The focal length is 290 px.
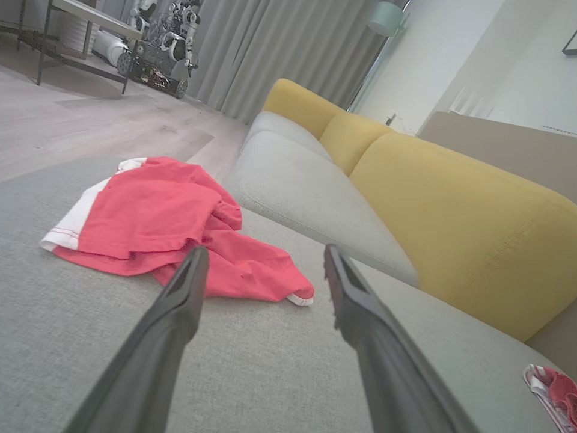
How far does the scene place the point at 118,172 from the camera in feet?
1.149

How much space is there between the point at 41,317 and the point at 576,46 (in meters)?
2.212

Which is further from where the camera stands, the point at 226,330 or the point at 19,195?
the point at 19,195

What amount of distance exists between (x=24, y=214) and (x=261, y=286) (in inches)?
9.64

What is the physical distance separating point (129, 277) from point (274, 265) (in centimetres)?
15.5

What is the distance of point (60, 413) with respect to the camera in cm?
14.9

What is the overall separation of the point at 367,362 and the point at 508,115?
2088mm

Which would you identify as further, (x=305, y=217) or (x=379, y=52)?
(x=379, y=52)

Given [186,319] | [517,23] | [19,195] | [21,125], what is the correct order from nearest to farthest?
[186,319]
[19,195]
[21,125]
[517,23]

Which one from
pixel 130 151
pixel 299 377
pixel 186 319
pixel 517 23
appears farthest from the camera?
pixel 517 23

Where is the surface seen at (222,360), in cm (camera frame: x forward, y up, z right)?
(22.6, -11.5, -5.3)

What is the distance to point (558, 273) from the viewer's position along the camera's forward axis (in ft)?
2.354

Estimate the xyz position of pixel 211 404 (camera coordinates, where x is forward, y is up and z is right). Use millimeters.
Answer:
(196, -133, -54)

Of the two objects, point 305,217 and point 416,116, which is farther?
point 416,116

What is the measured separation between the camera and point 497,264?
2.355 feet

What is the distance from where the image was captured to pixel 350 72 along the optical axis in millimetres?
3641

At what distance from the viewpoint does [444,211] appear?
2.999ft

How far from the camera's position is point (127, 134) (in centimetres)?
153.7

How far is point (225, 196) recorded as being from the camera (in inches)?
15.13

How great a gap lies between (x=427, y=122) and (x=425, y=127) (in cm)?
3.7

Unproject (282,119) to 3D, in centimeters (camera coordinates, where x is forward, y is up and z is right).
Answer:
(261.6, 85.0, -5.4)

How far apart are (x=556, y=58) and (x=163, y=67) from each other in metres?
3.092

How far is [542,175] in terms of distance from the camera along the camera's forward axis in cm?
104.4
